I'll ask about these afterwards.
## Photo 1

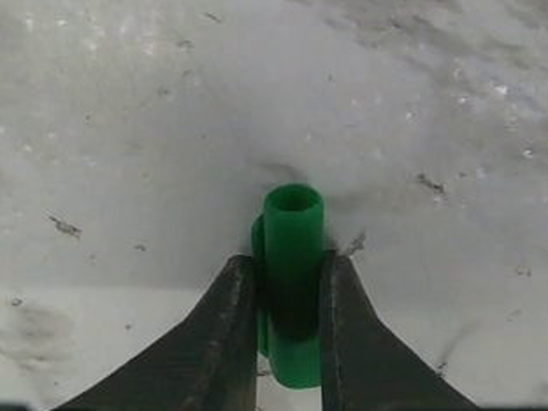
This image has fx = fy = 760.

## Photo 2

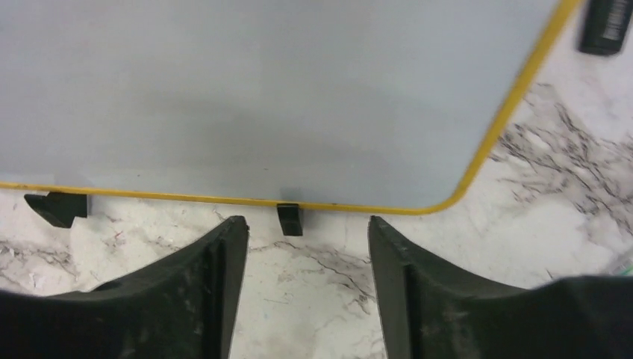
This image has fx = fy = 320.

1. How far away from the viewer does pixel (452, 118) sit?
0.134 m
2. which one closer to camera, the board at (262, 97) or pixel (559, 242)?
the board at (262, 97)
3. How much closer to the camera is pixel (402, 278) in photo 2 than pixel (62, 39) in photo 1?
0.042 m
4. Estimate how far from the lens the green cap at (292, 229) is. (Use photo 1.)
0.136 m
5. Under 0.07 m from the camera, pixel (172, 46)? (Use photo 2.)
no
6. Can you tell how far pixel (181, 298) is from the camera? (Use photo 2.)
0.076 m
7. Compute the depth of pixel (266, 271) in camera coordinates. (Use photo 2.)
0.229 m
